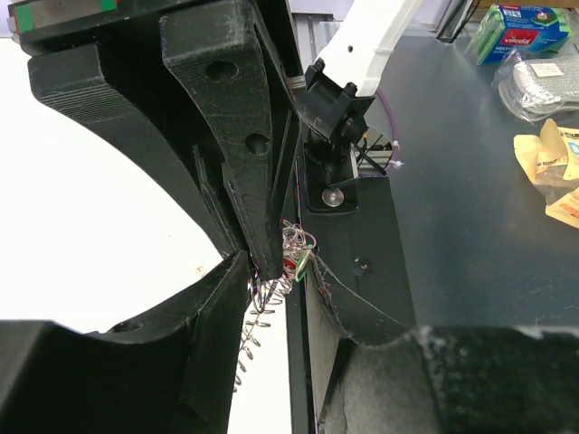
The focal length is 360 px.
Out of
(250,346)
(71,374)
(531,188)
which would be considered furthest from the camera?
(531,188)

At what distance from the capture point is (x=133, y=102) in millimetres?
92

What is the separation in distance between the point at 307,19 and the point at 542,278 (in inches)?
22.46

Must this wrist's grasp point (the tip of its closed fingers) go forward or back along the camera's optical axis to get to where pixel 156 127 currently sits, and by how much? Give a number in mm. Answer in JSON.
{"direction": "back", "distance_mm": 48}

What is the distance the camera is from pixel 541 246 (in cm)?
48.7

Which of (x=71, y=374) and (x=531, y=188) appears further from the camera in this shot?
(x=531, y=188)

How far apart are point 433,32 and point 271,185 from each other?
0.68 m

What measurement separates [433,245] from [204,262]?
305 millimetres

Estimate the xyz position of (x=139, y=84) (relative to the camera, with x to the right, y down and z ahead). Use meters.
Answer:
(-0.040, -0.037, 0.095)

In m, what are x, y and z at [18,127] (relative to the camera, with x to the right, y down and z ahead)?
(-0.399, -0.139, 0.521)

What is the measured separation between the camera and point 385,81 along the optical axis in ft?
1.97

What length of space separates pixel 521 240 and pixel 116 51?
1.801ft

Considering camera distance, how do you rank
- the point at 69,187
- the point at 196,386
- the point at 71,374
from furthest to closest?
the point at 69,187
the point at 196,386
the point at 71,374

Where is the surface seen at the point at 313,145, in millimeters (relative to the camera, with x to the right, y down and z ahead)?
(36, -106, 497)

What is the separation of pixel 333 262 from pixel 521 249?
263 mm

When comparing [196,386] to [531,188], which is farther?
[531,188]

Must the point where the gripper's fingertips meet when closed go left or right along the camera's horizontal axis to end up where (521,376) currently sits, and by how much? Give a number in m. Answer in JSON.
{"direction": "right", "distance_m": 0.026}

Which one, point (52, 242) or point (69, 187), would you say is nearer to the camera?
point (52, 242)

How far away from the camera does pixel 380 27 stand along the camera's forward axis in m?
0.35

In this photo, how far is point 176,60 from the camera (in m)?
0.08

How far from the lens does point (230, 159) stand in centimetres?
11.4

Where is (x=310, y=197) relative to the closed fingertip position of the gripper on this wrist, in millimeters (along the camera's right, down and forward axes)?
(37, -49, 343)

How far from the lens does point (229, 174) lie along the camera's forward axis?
122 millimetres

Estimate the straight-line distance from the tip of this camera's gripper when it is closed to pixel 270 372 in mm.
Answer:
298

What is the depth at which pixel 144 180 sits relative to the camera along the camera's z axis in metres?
0.50

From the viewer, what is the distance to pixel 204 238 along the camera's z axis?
465 mm

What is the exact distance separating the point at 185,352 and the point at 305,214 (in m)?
0.43
